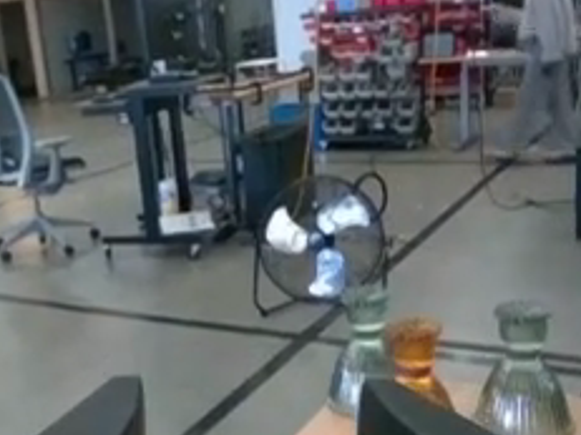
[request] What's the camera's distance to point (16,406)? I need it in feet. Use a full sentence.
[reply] Seen from the camera, point (16,406) lies at a depth of 9.5 feet.
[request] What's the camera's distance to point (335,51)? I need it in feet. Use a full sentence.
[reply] Seen from the camera, point (335,51) lies at a depth of 19.7 feet.
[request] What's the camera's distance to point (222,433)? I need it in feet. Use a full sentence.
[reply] Seen from the camera, point (222,433) lies at a depth of 8.7 feet.
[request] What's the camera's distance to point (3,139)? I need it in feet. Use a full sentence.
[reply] Seen from the camera, point (3,139) lies at a depth of 15.3 feet.
